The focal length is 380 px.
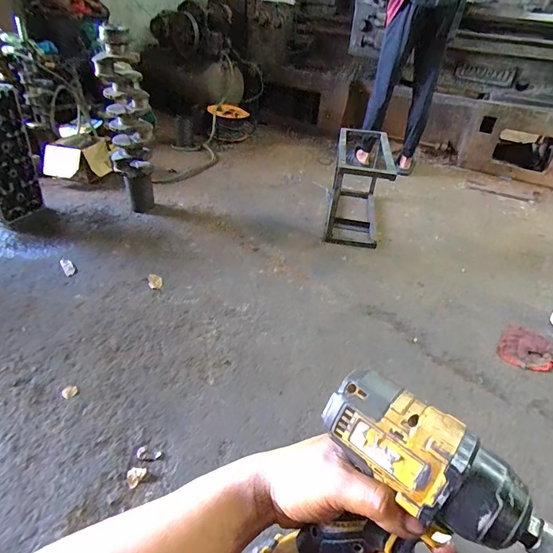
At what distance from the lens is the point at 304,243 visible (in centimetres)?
171.1

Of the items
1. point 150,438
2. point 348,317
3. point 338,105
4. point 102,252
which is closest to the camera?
point 150,438

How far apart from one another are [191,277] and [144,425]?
61.1cm

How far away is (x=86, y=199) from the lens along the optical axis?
185.8 centimetres

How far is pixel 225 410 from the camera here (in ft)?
3.30

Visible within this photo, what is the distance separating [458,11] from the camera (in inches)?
75.76

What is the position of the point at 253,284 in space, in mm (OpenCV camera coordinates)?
(-87, 30, 1436)

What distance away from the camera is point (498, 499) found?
0.22 metres

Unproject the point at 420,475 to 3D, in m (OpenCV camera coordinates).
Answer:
(0.088, 0.121, 0.232)

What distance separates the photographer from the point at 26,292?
126.6cm

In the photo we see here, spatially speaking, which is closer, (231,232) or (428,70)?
(231,232)

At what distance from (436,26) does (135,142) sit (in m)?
1.59

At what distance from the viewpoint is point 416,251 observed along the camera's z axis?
5.559ft

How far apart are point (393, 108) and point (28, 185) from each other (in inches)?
77.59

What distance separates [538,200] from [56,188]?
8.528 ft

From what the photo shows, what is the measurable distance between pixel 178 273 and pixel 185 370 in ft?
1.51

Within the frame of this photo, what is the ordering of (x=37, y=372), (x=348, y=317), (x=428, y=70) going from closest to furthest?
1. (x=37, y=372)
2. (x=348, y=317)
3. (x=428, y=70)

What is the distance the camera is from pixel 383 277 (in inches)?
60.34

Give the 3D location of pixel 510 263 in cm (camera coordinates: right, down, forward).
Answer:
(101.4, -5.5, 165.4)

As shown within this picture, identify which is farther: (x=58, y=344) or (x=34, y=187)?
(x=34, y=187)

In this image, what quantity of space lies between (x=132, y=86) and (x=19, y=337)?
1069 mm

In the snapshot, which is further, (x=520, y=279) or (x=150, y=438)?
(x=520, y=279)

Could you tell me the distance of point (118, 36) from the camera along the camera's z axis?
1.52 metres
